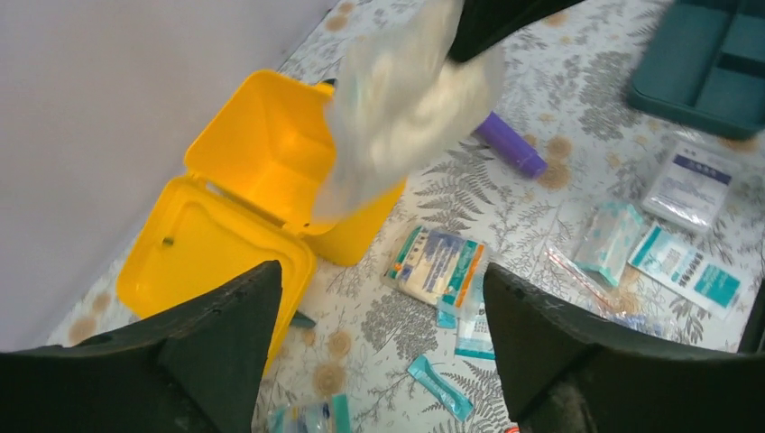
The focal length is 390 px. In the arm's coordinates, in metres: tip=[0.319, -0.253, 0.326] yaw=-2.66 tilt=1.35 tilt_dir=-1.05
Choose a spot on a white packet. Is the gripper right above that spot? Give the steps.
White packet: pixel (412, 101)
Spot straight below the gripper: (434, 364)
Offset right in the image ≈ 0.018 m (as if seen from straight overhead; perspective puts the point's pixel left of the landing spot)
Offset up in the image ≈ 0.069 m
Image right, in the arm's axes = (cos(yaw), sin(yaw)) = (cos(-2.66), sin(-2.66)) = (-0.886, -0.463)
Image up, in the arm's axes = (-sin(yaw), cos(yaw)) = (0.463, -0.886)
Move = offset right × image right + offset up × image up = 0.018 × (-0.886, -0.463) + 0.069 × (0.463, -0.886) = (0.016, -0.069) m
Goal = tip + move = (0.319, -0.253) + (0.016, -0.069) = (0.335, -0.322) m
Distance to move = √(0.016² + (-0.069)²) = 0.071 m
Lined up (within 0.02 m)? 0.071 ≥ 0.02, so no
